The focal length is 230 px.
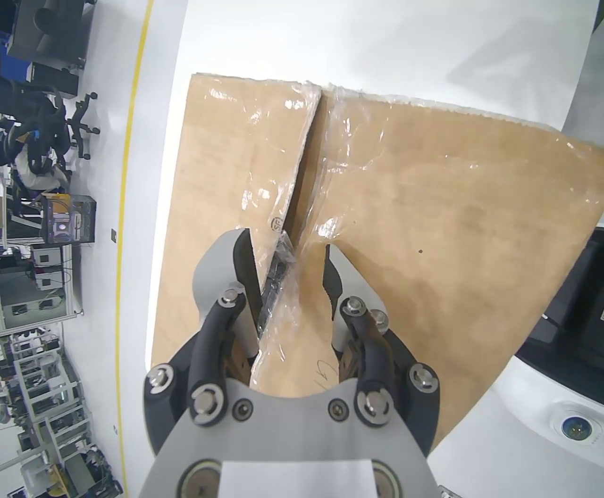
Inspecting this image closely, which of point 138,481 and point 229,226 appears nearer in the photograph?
point 229,226

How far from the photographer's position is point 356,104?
0.362ft

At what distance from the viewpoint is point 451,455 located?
29.32 inches

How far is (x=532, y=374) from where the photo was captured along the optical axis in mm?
392

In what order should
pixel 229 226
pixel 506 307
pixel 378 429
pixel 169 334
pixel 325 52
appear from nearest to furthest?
pixel 378 429 → pixel 506 307 → pixel 229 226 → pixel 169 334 → pixel 325 52

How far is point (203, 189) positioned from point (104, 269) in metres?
2.769

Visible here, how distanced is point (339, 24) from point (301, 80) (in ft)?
0.245

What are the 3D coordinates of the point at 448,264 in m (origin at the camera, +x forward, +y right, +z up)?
(0.096, 0.068, -0.006)

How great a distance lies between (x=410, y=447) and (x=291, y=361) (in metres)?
0.099

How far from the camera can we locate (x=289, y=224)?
140 millimetres

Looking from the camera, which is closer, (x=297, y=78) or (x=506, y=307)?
(x=506, y=307)

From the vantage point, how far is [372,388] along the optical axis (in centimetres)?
6.2

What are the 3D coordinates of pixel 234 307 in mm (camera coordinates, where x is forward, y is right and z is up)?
(85, -22, -21)

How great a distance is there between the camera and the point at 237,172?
15.3 cm

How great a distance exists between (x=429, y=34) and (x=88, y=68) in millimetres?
3472

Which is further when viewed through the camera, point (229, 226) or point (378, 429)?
point (229, 226)

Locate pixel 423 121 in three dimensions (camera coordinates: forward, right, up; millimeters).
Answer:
(95, 56, 57)

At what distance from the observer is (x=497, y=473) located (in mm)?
662

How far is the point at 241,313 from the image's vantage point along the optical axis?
0.085 meters

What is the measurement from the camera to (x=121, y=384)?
2306 millimetres

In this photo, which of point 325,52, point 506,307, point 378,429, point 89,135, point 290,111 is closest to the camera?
point 378,429

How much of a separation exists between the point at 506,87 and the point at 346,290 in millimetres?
254

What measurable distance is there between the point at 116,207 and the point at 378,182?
2471 mm
